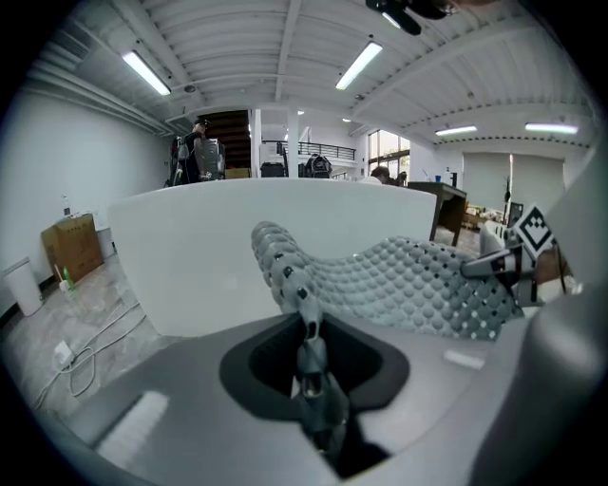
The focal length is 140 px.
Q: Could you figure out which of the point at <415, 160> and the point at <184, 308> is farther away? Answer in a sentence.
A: I think the point at <415, 160>.
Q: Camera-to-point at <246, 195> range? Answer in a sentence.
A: It's roughly 13.5 in from the lens.
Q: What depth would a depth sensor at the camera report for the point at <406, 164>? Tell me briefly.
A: About 182.9 in from the camera.
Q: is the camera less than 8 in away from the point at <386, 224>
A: No
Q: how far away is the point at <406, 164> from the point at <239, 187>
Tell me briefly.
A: approx 260.0 in
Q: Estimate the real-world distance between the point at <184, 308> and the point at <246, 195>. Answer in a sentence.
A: I'd say 18.1 in.
